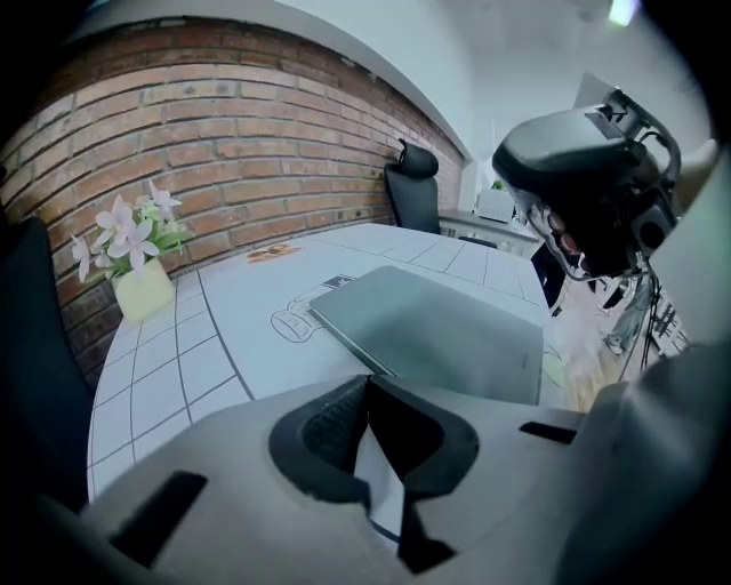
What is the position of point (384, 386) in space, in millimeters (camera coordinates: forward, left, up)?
(90, -12, -54)

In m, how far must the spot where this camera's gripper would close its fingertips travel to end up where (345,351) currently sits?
0.042

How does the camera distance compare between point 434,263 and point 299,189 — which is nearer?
point 434,263

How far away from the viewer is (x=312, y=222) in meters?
0.576

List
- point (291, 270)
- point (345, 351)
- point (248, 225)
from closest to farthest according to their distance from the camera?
point (345, 351)
point (291, 270)
point (248, 225)

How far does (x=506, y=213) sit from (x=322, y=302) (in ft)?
5.437

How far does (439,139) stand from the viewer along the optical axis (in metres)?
1.095

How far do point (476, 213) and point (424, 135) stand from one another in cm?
78.9

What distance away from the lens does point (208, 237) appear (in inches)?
13.53

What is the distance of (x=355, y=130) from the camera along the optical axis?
1.802 ft

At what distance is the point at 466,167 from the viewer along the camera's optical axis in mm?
1787

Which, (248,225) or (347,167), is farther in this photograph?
(347,167)

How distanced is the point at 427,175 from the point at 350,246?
80.3 centimetres

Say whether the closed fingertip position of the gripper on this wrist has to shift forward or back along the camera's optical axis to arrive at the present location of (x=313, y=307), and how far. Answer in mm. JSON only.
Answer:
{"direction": "forward", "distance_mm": 82}

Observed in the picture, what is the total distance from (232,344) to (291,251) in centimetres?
28.5

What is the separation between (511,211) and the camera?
42.51 inches

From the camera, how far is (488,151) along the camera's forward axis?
62.64 inches

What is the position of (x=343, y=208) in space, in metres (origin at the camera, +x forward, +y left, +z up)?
(0.660, 0.083, 0.336)

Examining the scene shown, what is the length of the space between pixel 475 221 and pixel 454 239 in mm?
789

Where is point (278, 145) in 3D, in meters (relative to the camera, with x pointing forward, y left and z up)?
(0.383, 0.249, 0.424)

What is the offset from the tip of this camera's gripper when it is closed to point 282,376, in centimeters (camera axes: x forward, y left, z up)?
(1.0, 7.2, -1.4)

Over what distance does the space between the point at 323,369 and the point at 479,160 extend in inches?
111.01

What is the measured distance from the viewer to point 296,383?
116 millimetres

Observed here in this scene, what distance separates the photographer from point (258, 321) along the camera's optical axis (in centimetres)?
17.5

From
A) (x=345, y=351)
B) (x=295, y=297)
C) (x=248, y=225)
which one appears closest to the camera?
(x=345, y=351)

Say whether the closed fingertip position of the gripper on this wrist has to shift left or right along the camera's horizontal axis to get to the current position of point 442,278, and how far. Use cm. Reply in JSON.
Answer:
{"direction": "right", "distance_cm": 12.1}

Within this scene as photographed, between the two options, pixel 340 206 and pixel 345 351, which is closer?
pixel 345 351
